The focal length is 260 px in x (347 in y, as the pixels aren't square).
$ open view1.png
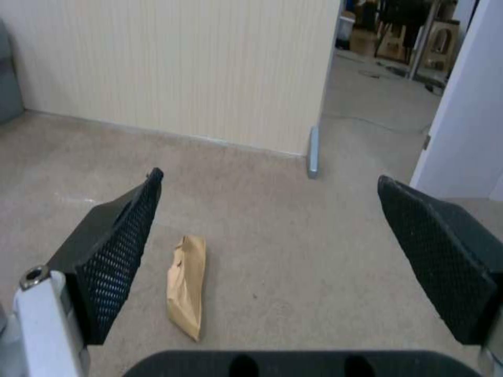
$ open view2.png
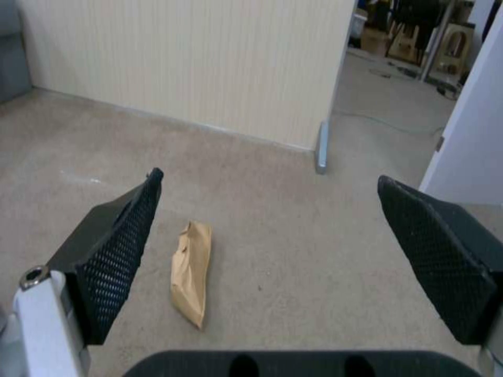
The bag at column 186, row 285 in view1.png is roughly 8 cm across.
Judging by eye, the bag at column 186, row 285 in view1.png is 53 cm from the camera.
